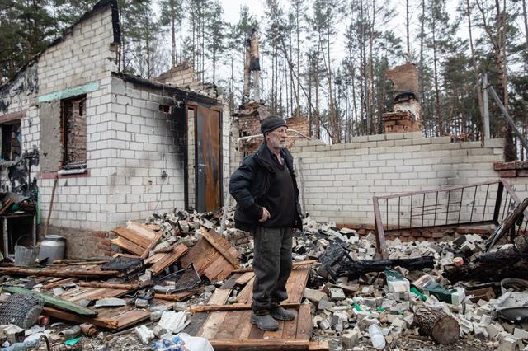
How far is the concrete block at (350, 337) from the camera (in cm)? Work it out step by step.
Endpoints: (340, 336), (360, 336)
Real span ~ 17.3 cm
Span in the image = 360 - 340 = 20 px
Focal length ~ 330 px
Depth = focal length * real span / span in the image = 330 * 17.3 / 20 = 285.4 cm
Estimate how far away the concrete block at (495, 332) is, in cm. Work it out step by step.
Endpoints: (486, 330), (503, 330)
Real span ~ 15.5 cm
Span in the image = 503 - 486 = 17 px
Depth = focal length * real span / span in the image = 330 * 15.5 / 17 = 300.9 cm
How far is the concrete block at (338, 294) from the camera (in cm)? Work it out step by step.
Endpoints: (329, 294), (345, 294)
Real span ~ 18.1 cm
Span in the image = 345 - 329 = 16 px
Depth = focal length * real span / span in the image = 330 * 18.1 / 16 = 373.3 cm
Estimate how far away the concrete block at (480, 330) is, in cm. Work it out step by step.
Endpoints: (479, 324), (479, 338)
Real span ~ 13.3 cm
Span in the image = 338 - 324 = 14 px
Depth = focal length * real span / span in the image = 330 * 13.3 / 14 = 313.5 cm
